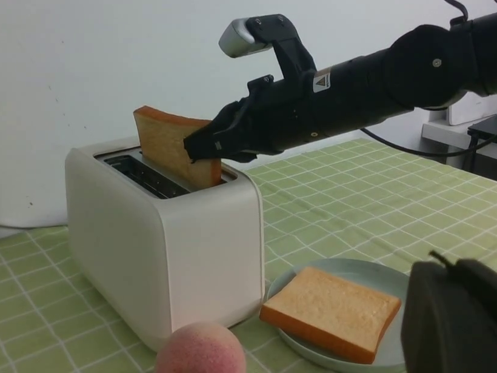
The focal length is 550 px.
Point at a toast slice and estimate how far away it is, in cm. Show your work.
Location: (325, 310)
Edge pixels: (282, 289), (384, 334)
Size in the image = sqrt((384 - 282)**2 + (334 - 289)**2) = 111 px
Real size ~ 11.3 cm
Distance from the camera = focal length * real size / size in the image = 550 * 11.3 / 111 = 56.0 cm
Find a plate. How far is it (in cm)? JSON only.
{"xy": [368, 273], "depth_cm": 67.5}
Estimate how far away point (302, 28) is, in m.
1.06
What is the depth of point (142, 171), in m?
0.61
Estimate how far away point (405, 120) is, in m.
1.40
